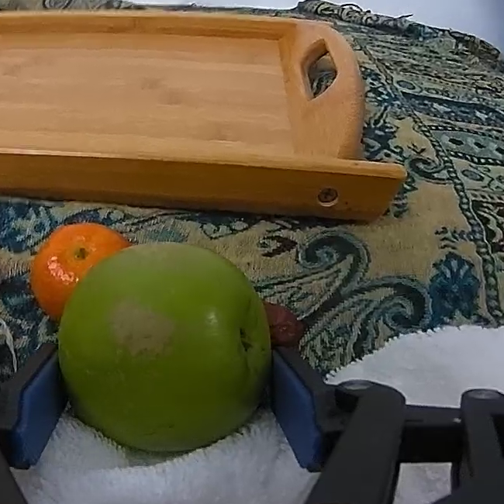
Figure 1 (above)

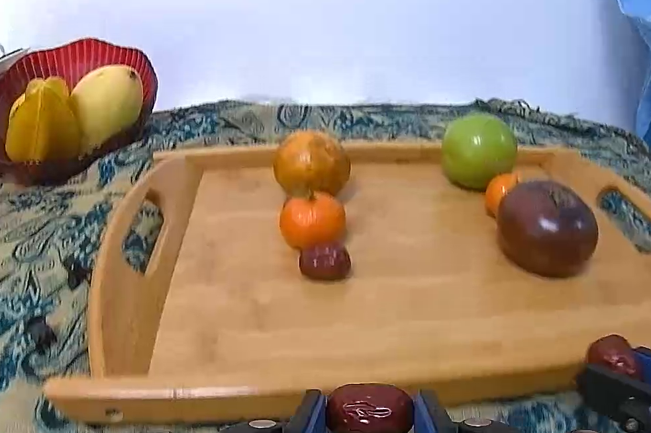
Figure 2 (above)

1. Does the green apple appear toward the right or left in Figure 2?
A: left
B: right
B
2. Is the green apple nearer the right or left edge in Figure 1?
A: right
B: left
B
